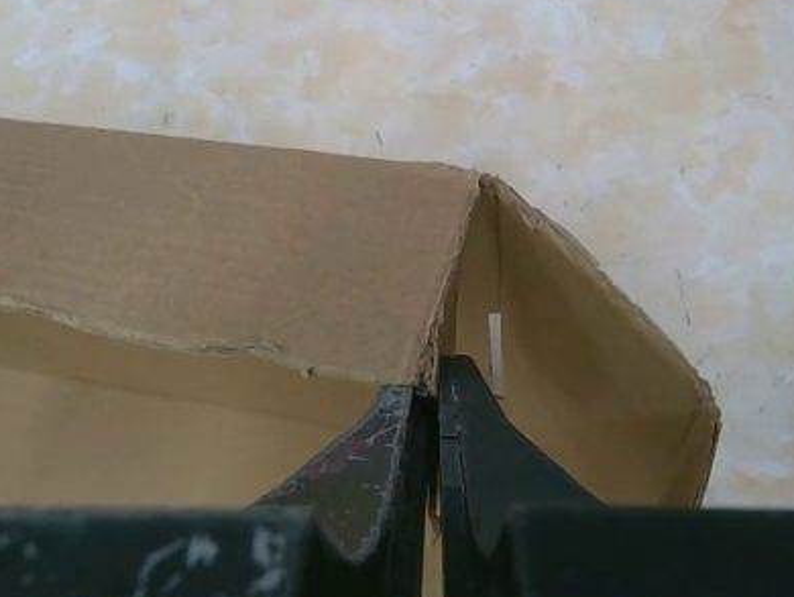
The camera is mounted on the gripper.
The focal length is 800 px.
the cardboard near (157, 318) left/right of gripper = Left
